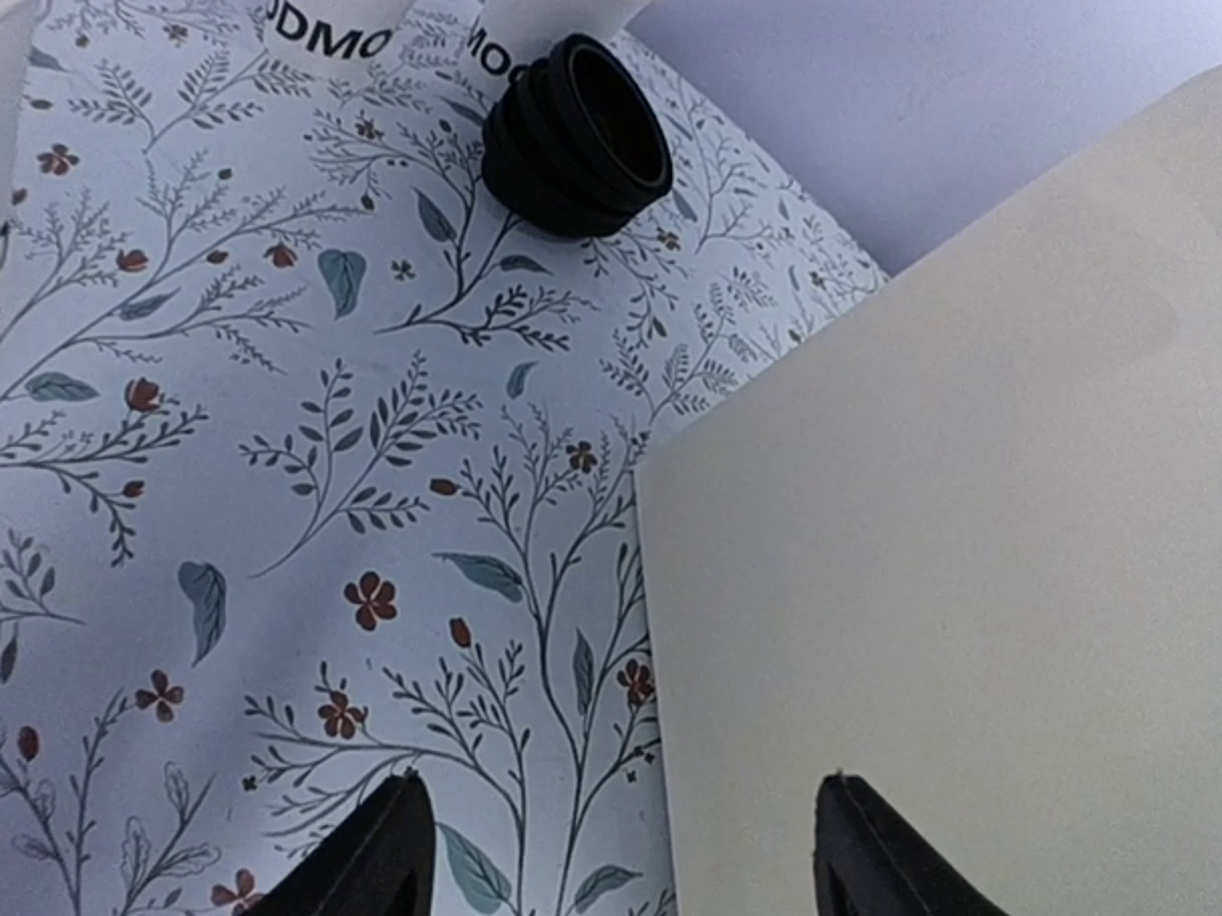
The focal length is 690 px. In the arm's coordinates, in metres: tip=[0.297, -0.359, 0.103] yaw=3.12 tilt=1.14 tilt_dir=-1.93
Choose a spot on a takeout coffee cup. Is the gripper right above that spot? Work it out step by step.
Takeout coffee cup: at (518, 27)
Where the gripper would land: (404, 825)
Error right in the picture ~ -0.031 m, after correcting for the viewing angle (in raw pixels, the point is right of the landing spot)
Error up in the picture ~ 0.353 m
Picture right, in the arm's axes = (cos(yaw), sin(yaw)) = (cos(3.12), sin(3.12)) = (-1.000, 0.022)
Picture up, in the arm's axes = (-sin(yaw), cos(yaw)) = (-0.022, -1.000)
Move = error right * picture right + error up * picture up = -0.031 * (-1.000, 0.022) + 0.353 * (-0.022, -1.000) = (0.023, -0.354) m
Target = tip + move = (0.297, -0.359) + (0.023, -0.354) = (0.320, -0.713) m
Length of the move = sqrt(0.023**2 + (-0.354)**2) = 0.355 m
Lined up (within 0.02 m)? 0.355 >= 0.02, so no
